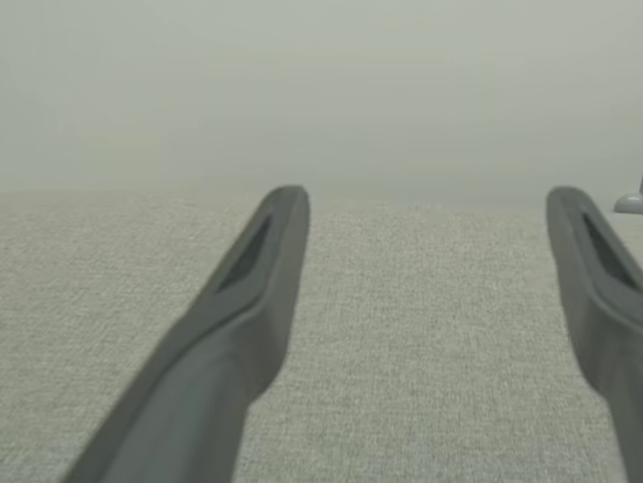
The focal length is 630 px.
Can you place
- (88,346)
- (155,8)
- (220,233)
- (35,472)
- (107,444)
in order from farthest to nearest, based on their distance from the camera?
(155,8)
(220,233)
(88,346)
(35,472)
(107,444)

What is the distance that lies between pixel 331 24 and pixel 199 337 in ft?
2.174

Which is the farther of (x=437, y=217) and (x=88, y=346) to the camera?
(x=437, y=217)

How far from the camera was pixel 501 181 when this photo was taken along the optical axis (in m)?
0.751

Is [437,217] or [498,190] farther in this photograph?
[498,190]

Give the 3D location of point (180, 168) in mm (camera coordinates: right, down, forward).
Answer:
(-176, -94, 837)

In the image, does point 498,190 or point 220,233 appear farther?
point 498,190

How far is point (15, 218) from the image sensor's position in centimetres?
48.3

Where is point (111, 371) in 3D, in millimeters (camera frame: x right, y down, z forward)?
(-94, 58, 317)

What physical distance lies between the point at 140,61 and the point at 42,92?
13.8cm

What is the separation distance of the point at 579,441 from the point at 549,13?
51.7 centimetres

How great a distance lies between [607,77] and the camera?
65.1cm

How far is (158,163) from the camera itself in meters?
0.839

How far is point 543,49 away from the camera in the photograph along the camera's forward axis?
0.650 m

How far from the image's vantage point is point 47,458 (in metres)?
0.277

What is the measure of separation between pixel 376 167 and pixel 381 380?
1.670 ft

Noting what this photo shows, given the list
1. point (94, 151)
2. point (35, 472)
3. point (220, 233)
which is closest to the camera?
point (35, 472)

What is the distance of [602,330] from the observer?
7.5 cm

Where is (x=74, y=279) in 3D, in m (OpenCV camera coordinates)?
(-0.138, 0.020, 0.394)

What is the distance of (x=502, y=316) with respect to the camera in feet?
1.076

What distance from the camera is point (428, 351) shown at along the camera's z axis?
0.309m

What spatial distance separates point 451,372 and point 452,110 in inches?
18.87
